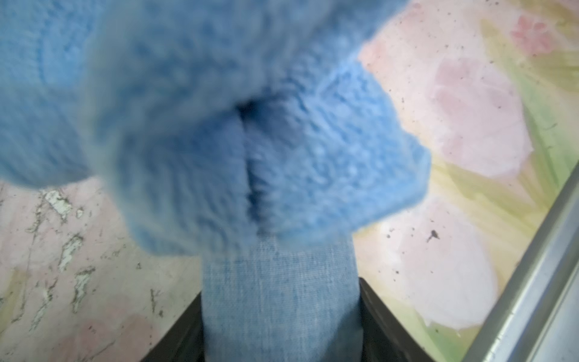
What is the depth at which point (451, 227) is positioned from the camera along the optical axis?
4.57 inches

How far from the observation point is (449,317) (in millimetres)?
107

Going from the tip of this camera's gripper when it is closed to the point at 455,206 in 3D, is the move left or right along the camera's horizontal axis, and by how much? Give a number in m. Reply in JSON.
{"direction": "right", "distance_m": 0.099}

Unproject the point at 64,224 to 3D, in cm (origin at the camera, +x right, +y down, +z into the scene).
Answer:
(-12.2, 2.4, 11.1)

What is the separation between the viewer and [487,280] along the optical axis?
0.111 m

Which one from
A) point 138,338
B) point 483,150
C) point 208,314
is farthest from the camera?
point 483,150

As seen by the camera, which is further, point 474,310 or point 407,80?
point 407,80

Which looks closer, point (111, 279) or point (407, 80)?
point (111, 279)

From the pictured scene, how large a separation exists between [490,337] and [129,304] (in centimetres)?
18.9

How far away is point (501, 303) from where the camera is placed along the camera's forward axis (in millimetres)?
109

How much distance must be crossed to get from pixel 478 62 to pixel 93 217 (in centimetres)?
25.5

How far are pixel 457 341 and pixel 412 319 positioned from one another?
2.5 cm

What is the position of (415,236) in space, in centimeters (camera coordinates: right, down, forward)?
(7.3, 3.1, 11.5)

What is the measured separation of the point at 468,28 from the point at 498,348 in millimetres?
185

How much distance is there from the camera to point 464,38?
14.0cm

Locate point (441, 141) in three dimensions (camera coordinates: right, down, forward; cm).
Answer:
(9.6, -2.0, 12.5)

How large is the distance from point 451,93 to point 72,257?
0.242m

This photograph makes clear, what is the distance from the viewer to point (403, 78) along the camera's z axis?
13.3 cm

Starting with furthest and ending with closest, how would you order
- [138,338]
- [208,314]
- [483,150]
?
[483,150] → [138,338] → [208,314]

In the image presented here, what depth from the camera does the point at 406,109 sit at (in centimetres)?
12.9

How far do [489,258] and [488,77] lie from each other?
109 mm

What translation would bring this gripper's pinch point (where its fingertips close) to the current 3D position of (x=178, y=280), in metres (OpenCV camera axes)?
(-0.057, 0.001, 0.012)

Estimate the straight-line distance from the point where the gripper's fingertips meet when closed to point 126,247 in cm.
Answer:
8.9

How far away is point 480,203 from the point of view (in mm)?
119

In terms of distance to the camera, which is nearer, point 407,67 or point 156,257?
point 156,257

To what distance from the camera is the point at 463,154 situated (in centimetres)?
12.4

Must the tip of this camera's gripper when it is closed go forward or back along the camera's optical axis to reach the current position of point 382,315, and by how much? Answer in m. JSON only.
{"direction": "back", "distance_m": 0.019}
